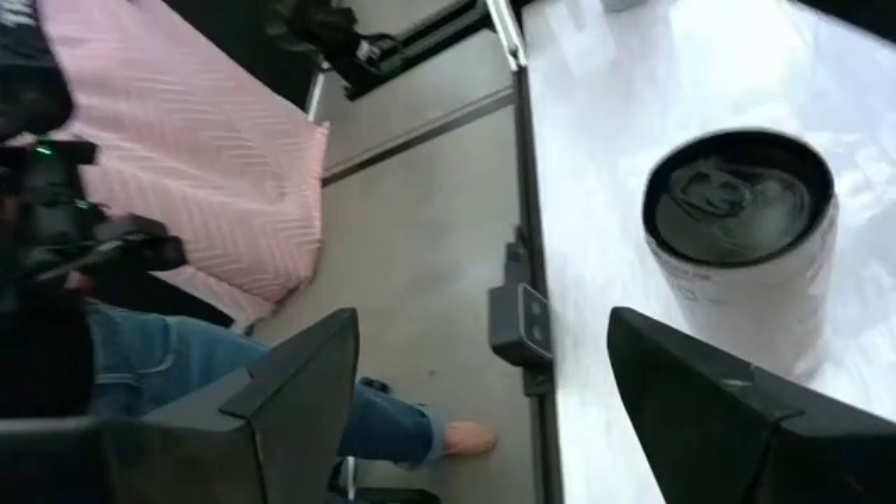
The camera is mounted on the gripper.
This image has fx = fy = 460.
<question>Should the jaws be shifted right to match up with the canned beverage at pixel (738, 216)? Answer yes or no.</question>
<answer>Yes.</answer>
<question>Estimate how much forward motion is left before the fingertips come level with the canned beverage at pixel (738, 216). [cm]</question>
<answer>4.7 cm.</answer>
